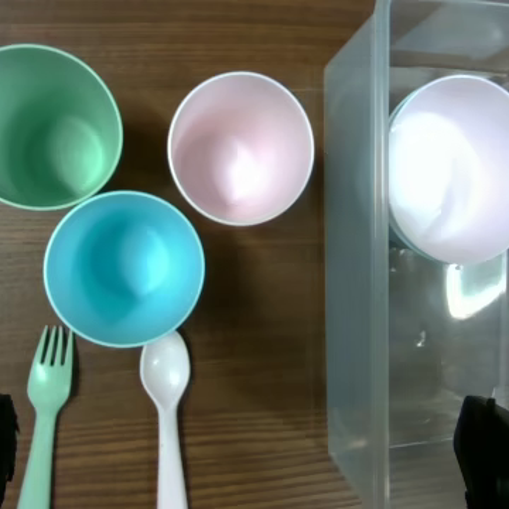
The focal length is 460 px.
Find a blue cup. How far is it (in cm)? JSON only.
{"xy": [126, 266], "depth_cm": 30.1}
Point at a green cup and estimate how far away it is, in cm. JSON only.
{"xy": [31, 120], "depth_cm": 27.4}
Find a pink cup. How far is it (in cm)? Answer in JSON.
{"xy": [242, 132], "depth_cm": 30.1}
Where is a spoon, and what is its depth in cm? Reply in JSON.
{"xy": [163, 358], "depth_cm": 30.7}
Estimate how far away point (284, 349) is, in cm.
33.2
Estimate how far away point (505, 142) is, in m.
0.305
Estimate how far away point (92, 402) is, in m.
0.304
